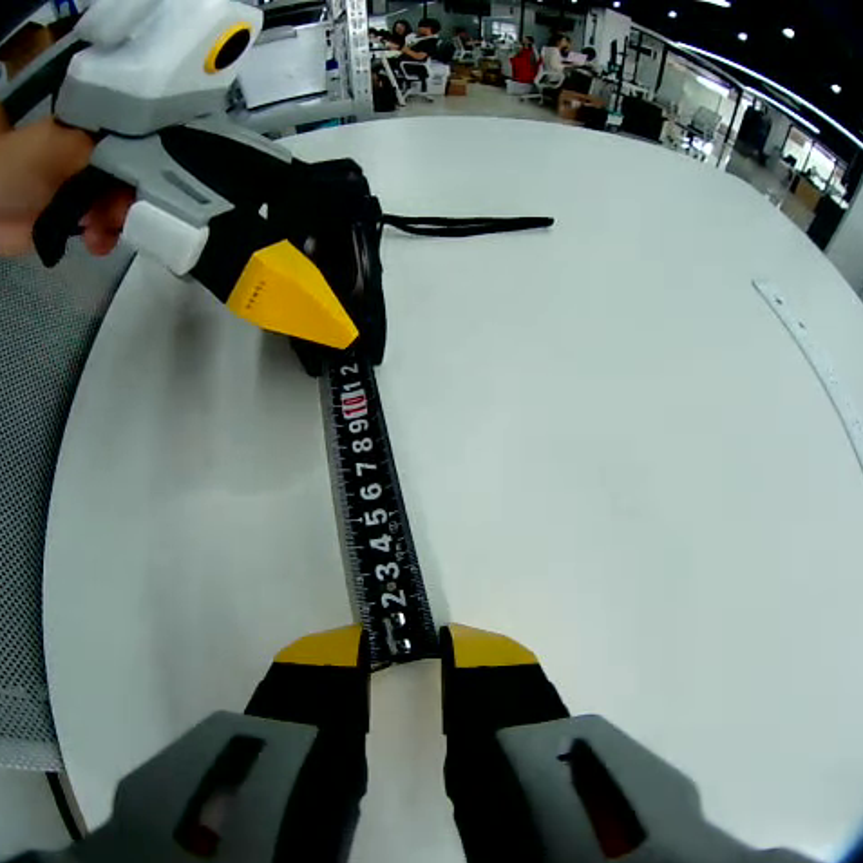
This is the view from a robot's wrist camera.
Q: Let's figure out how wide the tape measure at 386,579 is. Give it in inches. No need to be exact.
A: 1 in
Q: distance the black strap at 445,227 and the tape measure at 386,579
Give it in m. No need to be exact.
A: 0.23 m
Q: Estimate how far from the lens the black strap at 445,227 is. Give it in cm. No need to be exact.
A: 23 cm
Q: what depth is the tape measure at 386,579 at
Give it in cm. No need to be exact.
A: 12 cm
